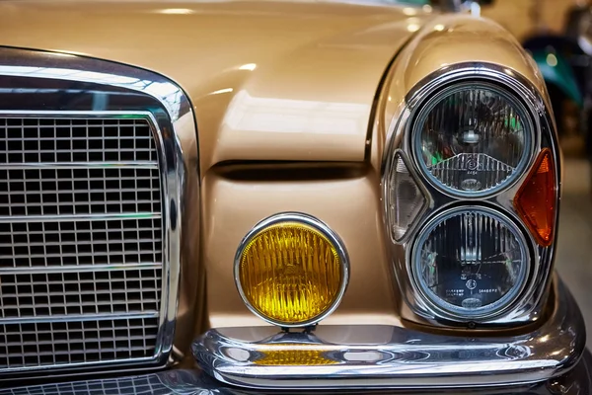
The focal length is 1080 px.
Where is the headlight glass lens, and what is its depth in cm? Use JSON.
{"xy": [473, 138], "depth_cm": 128.0}
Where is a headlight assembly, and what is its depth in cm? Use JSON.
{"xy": [473, 197], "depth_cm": 128.1}
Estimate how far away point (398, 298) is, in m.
1.34
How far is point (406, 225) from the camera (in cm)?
130.4
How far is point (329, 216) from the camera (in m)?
1.33
